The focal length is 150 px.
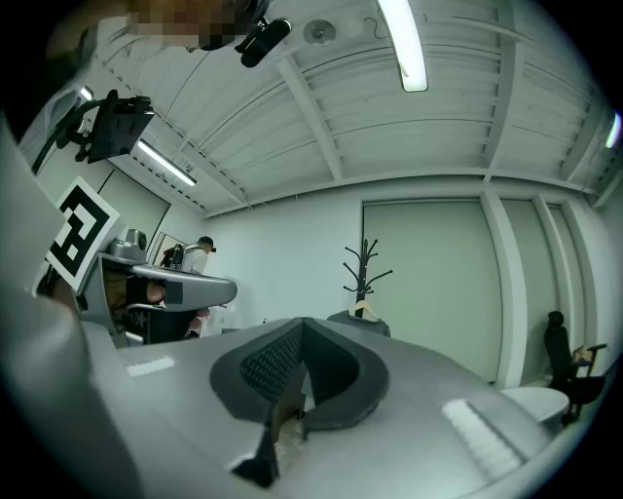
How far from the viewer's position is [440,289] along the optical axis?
1125mm

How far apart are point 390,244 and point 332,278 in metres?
0.766

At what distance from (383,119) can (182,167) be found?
3305 mm

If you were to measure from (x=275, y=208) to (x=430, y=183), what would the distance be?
2275 millimetres

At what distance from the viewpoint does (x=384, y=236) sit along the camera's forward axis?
160.2cm

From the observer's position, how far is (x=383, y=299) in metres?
1.350

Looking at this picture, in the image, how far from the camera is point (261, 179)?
7.383ft

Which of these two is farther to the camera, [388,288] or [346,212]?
[346,212]

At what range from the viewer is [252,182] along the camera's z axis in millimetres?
2340

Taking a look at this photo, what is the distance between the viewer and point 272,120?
131.9 cm

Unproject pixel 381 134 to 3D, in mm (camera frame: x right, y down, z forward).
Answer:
(755, -1216, 1254)

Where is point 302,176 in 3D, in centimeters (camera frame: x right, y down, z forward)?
(-12.4, -105.8, 207.1)

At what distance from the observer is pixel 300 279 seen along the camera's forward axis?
5.538 feet

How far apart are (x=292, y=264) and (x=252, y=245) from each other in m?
0.909

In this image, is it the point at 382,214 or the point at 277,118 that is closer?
the point at 277,118

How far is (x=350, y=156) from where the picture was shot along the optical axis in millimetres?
1612
